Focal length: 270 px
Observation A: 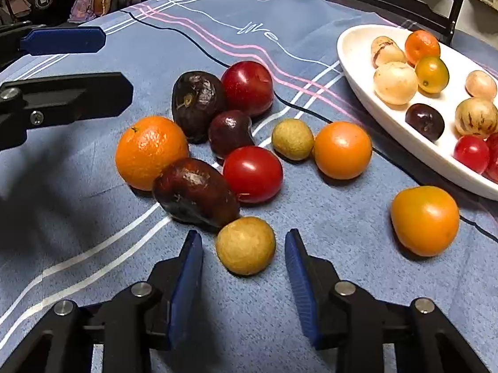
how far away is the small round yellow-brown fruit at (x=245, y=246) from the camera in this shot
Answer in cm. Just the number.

11.4

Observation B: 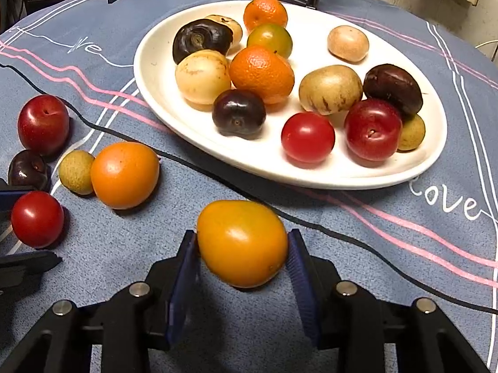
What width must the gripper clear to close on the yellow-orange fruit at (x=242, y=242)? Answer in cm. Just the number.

3.8

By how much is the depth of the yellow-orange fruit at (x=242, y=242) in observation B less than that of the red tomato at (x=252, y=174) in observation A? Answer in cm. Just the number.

3.4

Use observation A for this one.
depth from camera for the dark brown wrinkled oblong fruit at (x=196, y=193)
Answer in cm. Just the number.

11.7

